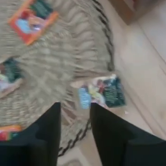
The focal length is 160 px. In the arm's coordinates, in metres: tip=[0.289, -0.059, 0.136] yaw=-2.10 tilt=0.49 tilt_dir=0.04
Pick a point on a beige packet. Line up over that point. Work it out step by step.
Beige packet: at (101, 91)
Going straight down, the gripper lands at: (92, 97)
Gap right in the image ≈ 0.013 m
Gap up in the image ≈ 0.009 m
Image right, in the arm's axes = (cos(yaw), sin(yaw)) = (cos(-2.10), sin(-2.10)) = (-0.505, -0.863)
Image up, in the arm's axes = (-sin(yaw), cos(yaw)) = (0.863, -0.505)
Move = gap right × image right + gap up × image up = 0.013 × (-0.505, -0.863) + 0.009 × (0.863, -0.505) = (0.001, -0.016) m
New position = tip + move = (0.289, -0.059) + (0.001, -0.016) = (0.290, -0.075) m
Length of the move = √(0.001² + (-0.016)²) = 0.016 m
Lined up before the move (within 0.02 m)? 0.016 < 0.02, so yes
